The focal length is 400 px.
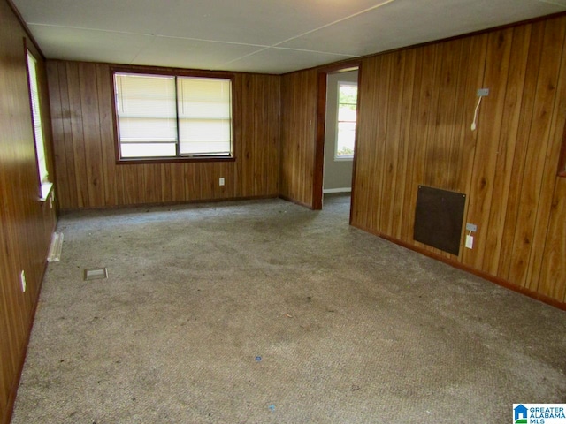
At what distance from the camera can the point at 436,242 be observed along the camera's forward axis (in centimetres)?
410

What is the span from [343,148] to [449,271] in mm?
4448

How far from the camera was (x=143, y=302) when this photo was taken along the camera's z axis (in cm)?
305

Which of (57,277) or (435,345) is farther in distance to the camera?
(57,277)

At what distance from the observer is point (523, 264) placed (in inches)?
130

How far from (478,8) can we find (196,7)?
2.01m

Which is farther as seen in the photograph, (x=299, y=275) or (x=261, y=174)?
(x=261, y=174)

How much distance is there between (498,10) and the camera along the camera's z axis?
9.28 feet

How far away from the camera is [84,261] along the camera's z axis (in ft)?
12.6

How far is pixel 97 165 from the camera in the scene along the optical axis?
595 centimetres

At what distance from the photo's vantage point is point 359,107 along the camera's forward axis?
5035 millimetres

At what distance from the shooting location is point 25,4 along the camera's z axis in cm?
295

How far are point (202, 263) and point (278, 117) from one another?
3.90m

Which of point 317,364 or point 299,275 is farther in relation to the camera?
point 299,275

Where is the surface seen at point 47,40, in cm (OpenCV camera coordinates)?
(-247, -180, 420)

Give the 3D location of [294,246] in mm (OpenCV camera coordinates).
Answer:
(123, 380, 4469)

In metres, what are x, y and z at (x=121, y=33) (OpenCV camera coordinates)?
(-1.54, -1.71, 3.83)

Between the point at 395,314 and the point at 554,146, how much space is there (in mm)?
1759

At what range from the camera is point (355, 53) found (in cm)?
467

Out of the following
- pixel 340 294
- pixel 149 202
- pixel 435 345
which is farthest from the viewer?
pixel 149 202

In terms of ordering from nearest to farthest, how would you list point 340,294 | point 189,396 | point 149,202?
point 189,396 → point 340,294 → point 149,202

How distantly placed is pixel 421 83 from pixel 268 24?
175 centimetres

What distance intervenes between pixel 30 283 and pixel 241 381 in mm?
1685
